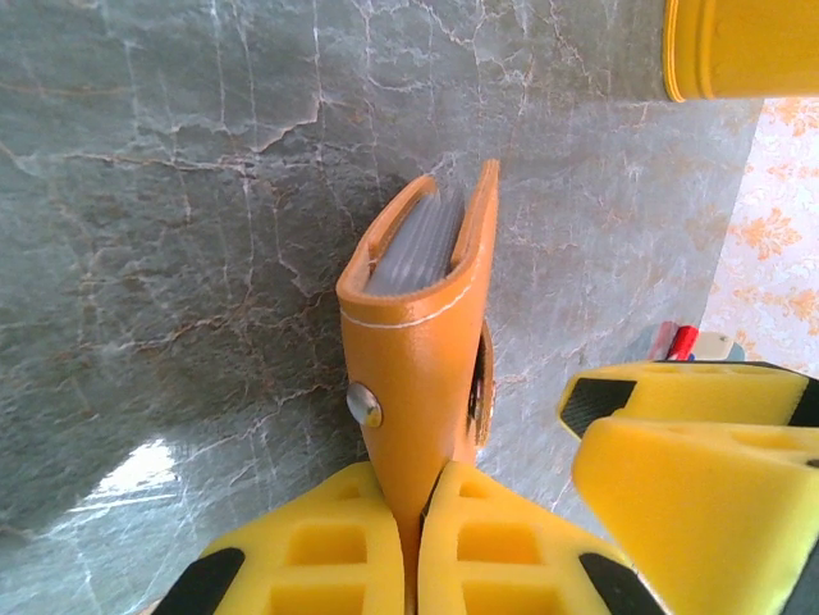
The orange card holder seen at <422, 319> sits 4.3 cm from the gripper's fingertips.
